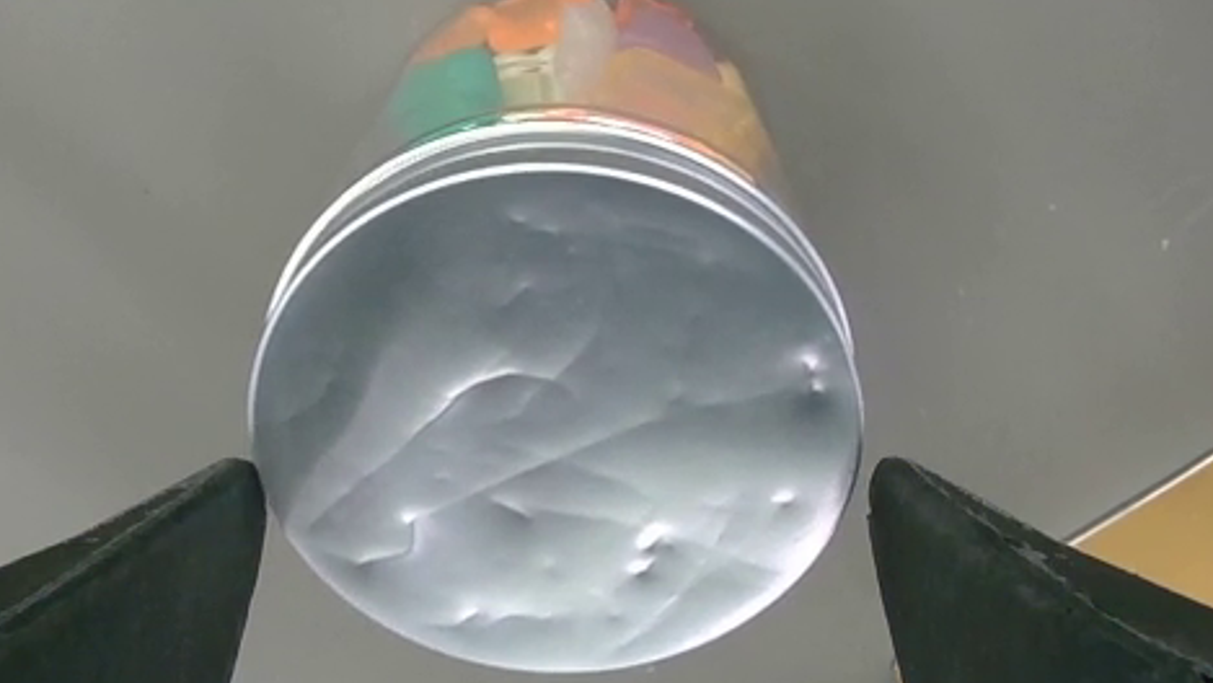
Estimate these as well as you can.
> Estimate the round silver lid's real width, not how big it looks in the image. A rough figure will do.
Approximately 8 cm.
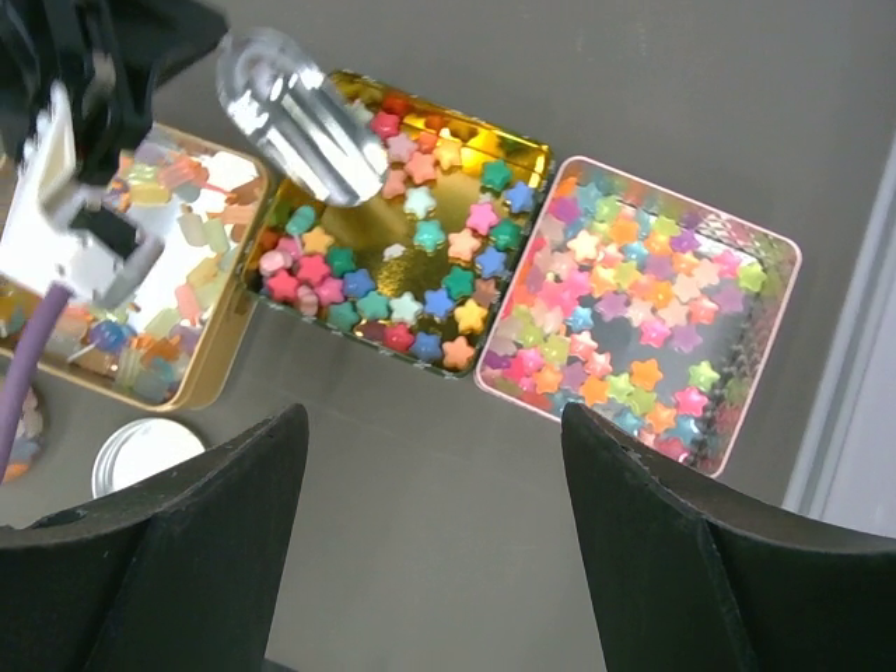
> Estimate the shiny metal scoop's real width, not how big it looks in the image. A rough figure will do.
Approximately 6 cm.
